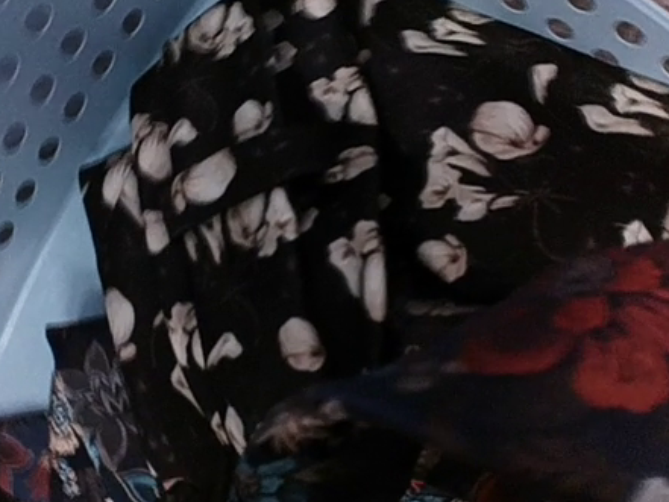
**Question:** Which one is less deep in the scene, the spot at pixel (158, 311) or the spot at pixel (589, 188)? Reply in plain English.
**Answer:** Weighing the spot at pixel (158, 311) against the spot at pixel (589, 188) for camera distance, the nearer is the spot at pixel (589, 188).

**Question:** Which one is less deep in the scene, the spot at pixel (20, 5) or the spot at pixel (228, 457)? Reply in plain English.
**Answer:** Weighing the spot at pixel (20, 5) against the spot at pixel (228, 457) for camera distance, the nearer is the spot at pixel (20, 5).

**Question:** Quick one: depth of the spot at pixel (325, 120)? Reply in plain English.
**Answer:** Measured from the camera, the spot at pixel (325, 120) is 12.7 cm away.

